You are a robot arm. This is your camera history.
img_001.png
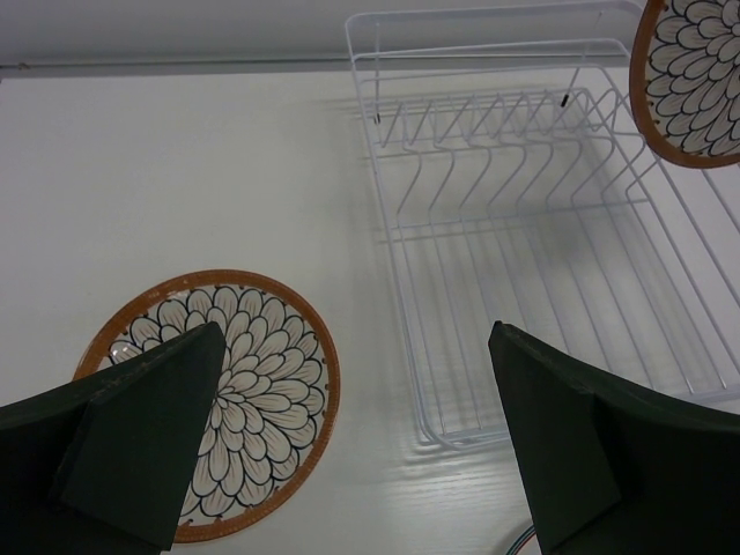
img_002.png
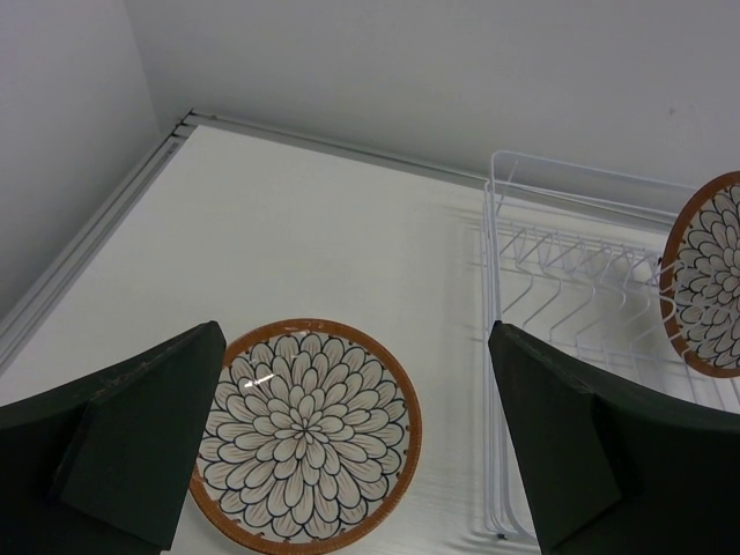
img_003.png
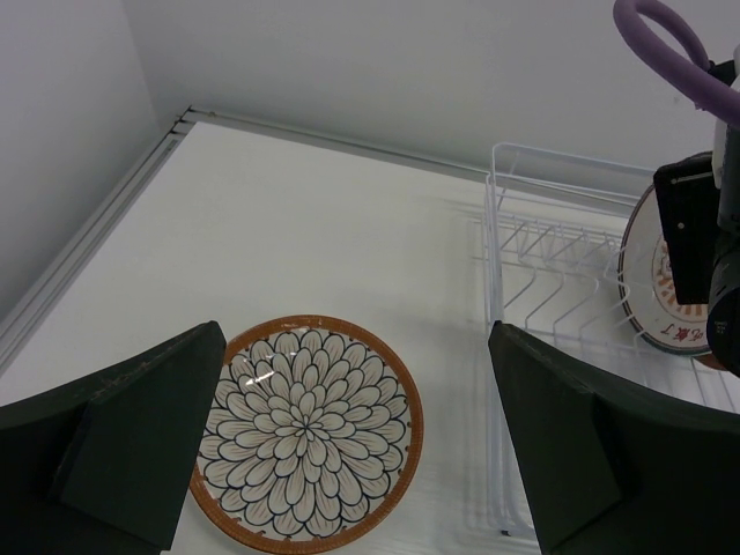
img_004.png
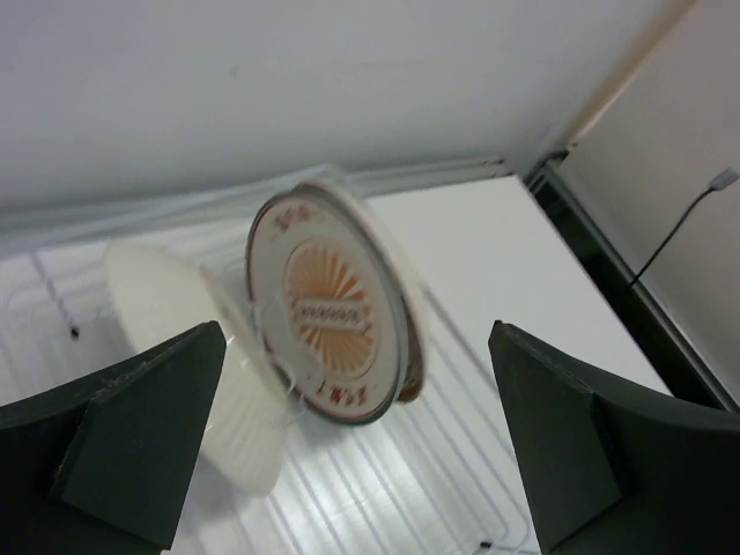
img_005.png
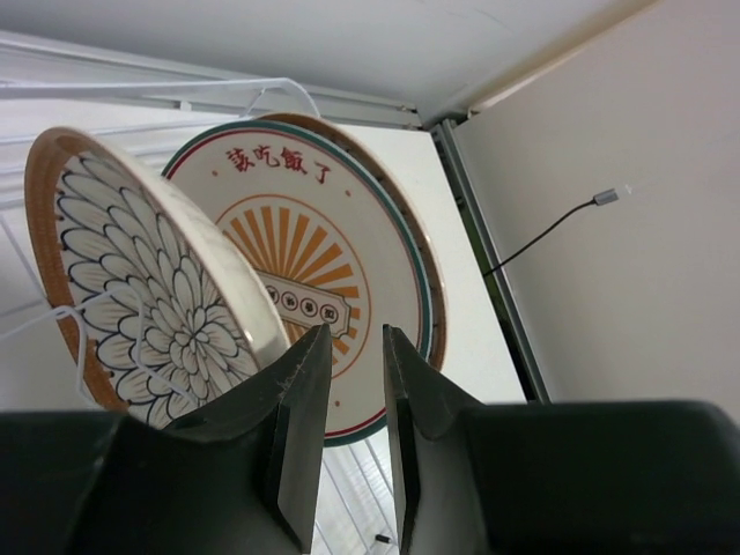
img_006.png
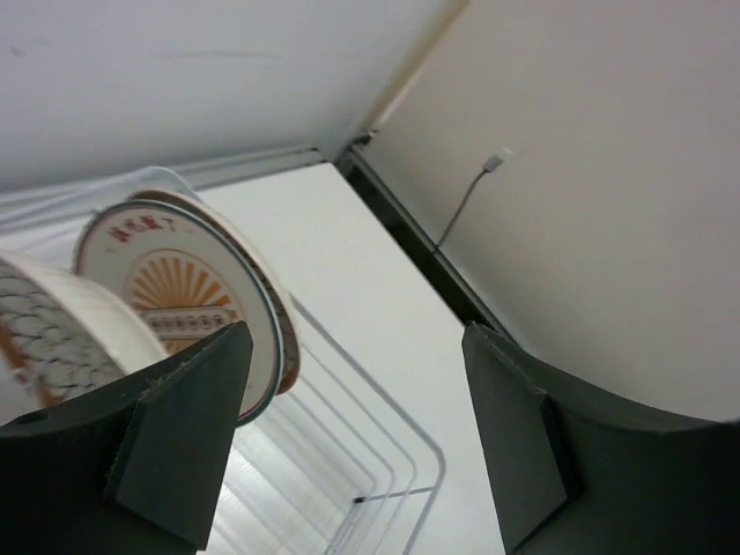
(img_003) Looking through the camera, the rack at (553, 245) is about 59.5 cm away.
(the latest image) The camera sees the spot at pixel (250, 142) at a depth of 73.5 cm.
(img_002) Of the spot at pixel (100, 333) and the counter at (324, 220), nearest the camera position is the spot at pixel (100, 333).
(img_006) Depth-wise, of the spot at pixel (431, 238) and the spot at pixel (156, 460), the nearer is the spot at pixel (156, 460).
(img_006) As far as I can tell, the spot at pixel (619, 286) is 80.5 cm from the camera.
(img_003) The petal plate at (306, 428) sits 40.8 cm from the camera.
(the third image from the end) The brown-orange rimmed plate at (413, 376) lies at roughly 33.2 cm from the camera.
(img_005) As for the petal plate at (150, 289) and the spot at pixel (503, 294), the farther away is the spot at pixel (503, 294).
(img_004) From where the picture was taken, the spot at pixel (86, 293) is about 43.0 cm away.
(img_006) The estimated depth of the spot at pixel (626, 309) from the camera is 81.2 cm.
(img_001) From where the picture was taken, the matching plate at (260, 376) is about 37.8 cm away.
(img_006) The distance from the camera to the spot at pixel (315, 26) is 60.9 cm.
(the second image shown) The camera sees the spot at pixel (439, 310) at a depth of 52.2 cm.
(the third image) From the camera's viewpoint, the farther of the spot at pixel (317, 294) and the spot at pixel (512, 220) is the spot at pixel (512, 220).
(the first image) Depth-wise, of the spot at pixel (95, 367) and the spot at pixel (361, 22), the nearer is the spot at pixel (95, 367).
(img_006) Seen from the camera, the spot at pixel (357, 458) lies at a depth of 50.9 cm.
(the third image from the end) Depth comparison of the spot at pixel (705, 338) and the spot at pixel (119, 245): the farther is the spot at pixel (705, 338).
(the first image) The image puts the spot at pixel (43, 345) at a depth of 38.9 cm.
